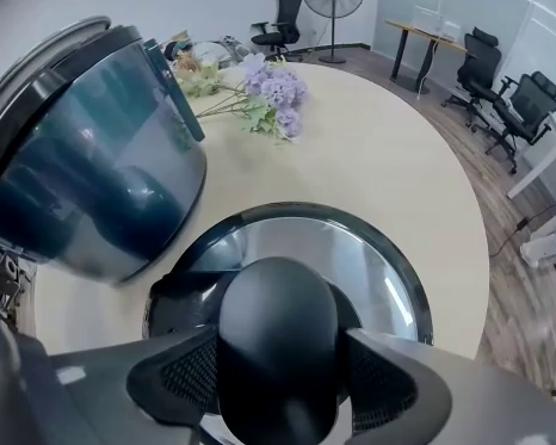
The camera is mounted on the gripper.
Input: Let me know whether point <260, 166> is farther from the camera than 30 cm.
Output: no
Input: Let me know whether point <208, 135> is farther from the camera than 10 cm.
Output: yes
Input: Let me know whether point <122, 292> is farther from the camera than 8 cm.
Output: yes
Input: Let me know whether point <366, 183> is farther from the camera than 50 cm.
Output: no
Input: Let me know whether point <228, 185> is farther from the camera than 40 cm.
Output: no
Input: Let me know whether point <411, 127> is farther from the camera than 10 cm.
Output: yes
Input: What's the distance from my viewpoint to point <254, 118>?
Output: Seen from the camera, point <254, 118> lies at a depth of 27 cm.
